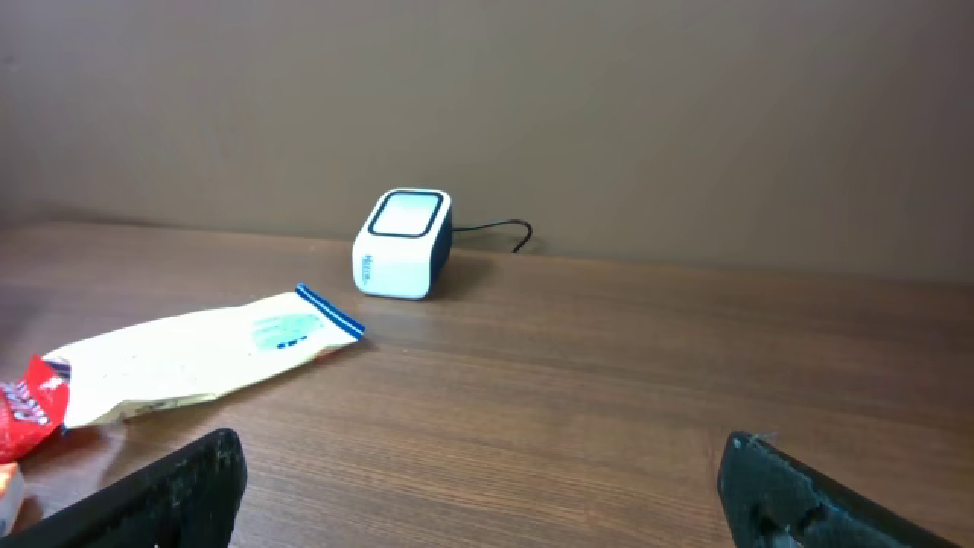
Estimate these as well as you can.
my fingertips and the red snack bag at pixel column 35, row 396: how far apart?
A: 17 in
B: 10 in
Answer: A
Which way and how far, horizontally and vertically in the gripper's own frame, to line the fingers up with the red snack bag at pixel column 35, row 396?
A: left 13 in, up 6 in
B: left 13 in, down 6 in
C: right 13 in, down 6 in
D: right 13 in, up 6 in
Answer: B
